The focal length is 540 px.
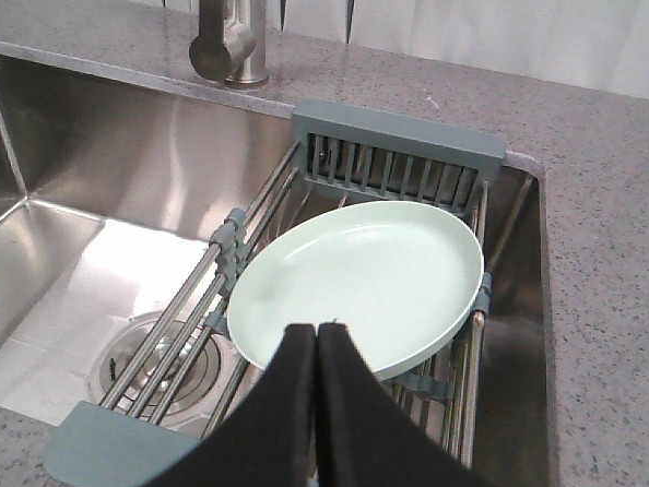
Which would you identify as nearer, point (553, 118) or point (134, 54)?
point (553, 118)

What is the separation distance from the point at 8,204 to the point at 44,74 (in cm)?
18.2

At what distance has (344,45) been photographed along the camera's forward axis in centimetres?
63.5

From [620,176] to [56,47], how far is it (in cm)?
56.0

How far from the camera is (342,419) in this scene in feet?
0.265

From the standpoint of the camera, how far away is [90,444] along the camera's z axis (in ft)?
0.792

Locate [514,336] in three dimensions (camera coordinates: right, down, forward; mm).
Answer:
(125, 62, 367)

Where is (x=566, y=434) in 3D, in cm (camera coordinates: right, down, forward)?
(11.7, 9.2, 27.1)

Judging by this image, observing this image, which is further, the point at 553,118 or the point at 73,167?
the point at 73,167

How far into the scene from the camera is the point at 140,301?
0.585 metres

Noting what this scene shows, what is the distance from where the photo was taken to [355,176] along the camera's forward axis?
0.527 m

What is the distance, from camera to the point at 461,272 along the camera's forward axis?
1.209ft

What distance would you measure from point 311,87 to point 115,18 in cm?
28.0

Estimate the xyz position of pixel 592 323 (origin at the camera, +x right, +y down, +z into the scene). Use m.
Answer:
(0.159, 0.048, 0.330)

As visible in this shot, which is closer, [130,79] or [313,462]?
[313,462]

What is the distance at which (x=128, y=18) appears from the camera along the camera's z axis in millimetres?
651

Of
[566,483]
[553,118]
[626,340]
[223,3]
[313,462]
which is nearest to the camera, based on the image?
[313,462]

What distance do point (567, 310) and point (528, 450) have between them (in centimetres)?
9.1

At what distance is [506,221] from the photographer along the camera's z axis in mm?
491

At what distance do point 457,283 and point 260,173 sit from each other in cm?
27.1

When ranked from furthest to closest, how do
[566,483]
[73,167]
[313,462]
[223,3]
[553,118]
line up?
[73,167] > [553,118] > [223,3] > [566,483] > [313,462]

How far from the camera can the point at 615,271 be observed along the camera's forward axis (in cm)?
36.8

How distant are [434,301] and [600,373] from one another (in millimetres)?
102
